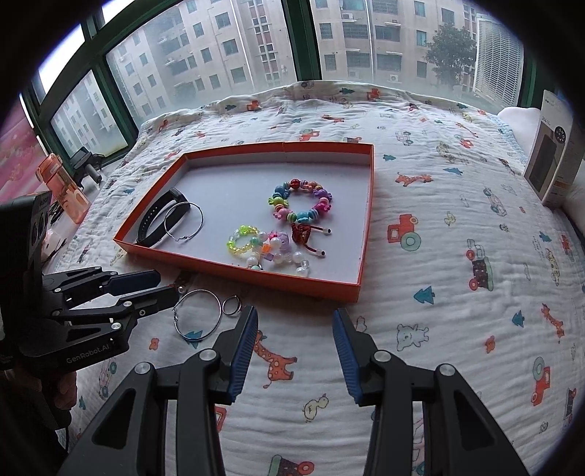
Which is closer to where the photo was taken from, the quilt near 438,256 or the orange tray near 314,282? orange tray
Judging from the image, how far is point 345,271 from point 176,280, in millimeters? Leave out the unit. 165
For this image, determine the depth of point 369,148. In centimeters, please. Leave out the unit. 23.9
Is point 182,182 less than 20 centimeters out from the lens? nope
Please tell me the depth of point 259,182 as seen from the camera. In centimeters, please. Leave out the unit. 27.2
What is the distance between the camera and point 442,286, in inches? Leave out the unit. 6.2
